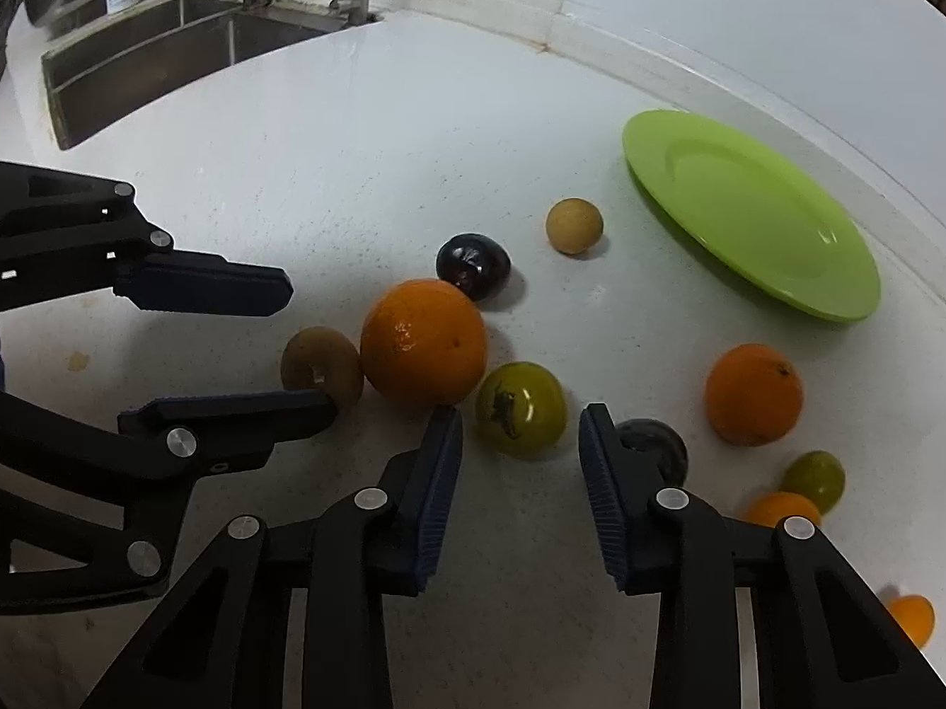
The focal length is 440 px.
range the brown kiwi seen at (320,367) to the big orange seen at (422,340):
31 millimeters
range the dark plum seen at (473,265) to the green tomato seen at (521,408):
59 millimeters
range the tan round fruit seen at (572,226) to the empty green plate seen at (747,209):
159 millimeters
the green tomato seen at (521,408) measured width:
27 millimeters
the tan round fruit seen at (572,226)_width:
27 millimeters
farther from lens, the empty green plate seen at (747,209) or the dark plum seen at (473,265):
the empty green plate
